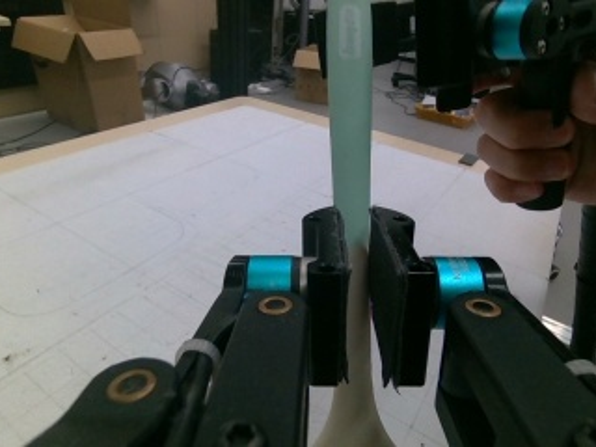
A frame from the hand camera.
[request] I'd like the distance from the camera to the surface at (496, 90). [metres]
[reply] Along the camera's viewing axis, the surface at (496, 90) is 0.202 m out.
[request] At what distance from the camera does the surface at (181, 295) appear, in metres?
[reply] The range from the camera to the surface at (181, 295) is 0.292 m.
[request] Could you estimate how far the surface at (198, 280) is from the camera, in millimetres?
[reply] From the viewpoint of this photo, the surface at (198, 280) is 306 mm away.
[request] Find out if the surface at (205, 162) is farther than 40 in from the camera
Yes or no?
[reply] no
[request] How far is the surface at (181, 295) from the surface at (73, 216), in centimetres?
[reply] The real-world distance between the surface at (181, 295) and the surface at (73, 216) is approximately 15.1 cm.
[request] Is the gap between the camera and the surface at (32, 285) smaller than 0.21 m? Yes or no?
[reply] no
